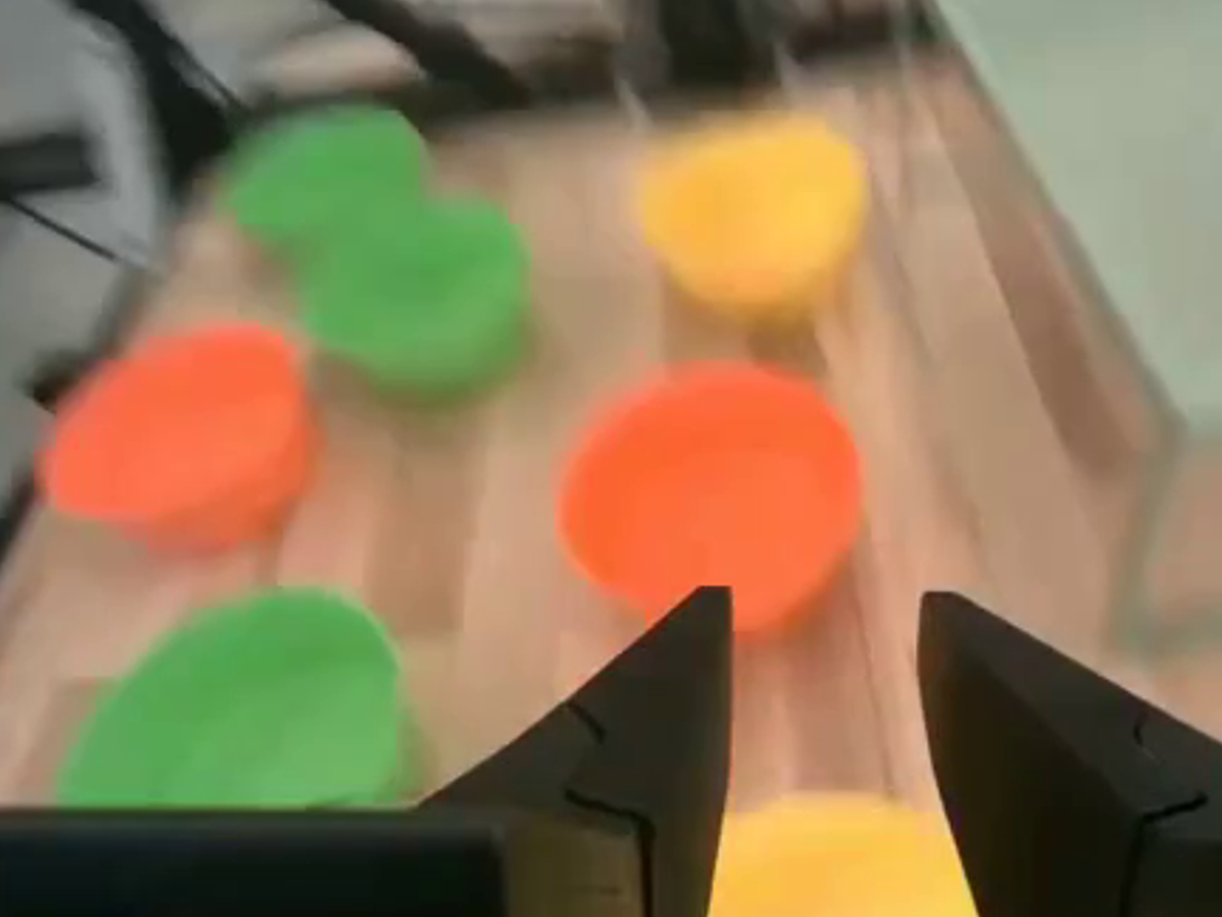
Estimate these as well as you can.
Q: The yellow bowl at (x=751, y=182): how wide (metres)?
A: Around 0.119 m, I'd say.
